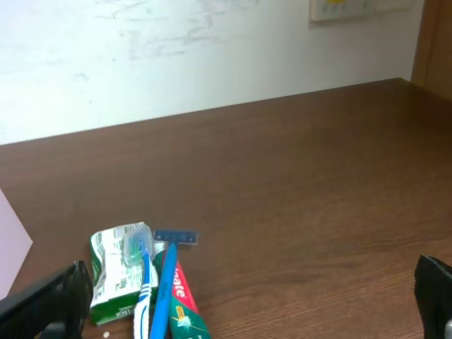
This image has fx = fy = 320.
To line the hand up with the small green-and-white Dettol carton located at x=118, y=278, how far left or right, and how far up or down, in centimetres? Answer in JSON. Positive means left and up.
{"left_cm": 10.6, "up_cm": -13.0}

I'd like the distance from the camera to the small green-and-white Dettol carton located at x=118, y=278. Give it in centimetres. Answer in JSON.
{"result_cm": 26.8}

